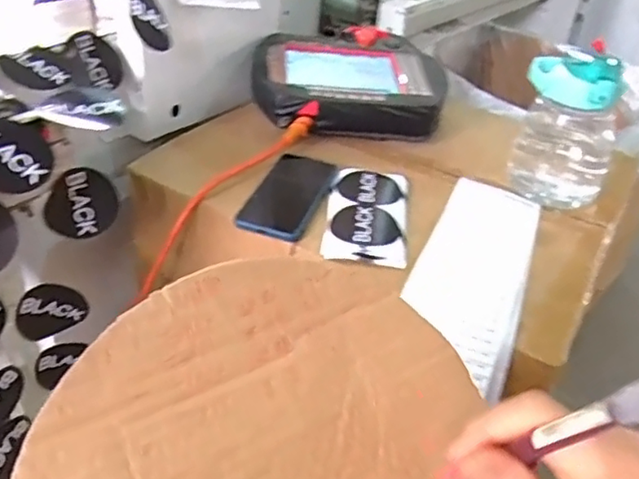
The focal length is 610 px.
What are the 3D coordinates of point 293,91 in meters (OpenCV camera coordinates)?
(-0.036, -0.200, 0.817)

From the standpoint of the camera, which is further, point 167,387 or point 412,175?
point 412,175

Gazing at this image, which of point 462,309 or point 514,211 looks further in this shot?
point 514,211

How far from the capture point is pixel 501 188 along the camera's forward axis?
78.0 cm

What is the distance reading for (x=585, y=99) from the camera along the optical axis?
27.45 inches

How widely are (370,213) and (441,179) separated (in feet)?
0.518

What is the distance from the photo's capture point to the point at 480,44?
5.120 feet

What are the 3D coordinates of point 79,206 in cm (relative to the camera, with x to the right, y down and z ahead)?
(-25.1, -3.4, 63.3)

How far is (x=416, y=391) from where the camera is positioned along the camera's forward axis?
32.3 centimetres

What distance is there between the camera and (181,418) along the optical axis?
26.8 cm

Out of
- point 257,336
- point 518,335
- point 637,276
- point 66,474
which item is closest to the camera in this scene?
point 66,474

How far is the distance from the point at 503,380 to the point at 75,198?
0.464m

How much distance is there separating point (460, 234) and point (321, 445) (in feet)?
1.392

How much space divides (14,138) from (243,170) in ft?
0.916

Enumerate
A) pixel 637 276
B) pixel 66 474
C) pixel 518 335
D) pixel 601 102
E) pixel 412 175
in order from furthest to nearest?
pixel 637 276, pixel 412 175, pixel 601 102, pixel 518 335, pixel 66 474

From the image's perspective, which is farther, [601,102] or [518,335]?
[601,102]

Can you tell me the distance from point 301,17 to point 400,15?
202 millimetres

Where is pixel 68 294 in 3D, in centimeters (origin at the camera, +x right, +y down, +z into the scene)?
(-27.2, 6.0, 65.5)

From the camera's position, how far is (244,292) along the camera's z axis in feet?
0.965

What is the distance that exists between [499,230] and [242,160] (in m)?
0.331

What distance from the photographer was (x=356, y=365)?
0.314m

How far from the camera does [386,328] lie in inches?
12.84

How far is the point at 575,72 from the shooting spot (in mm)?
694
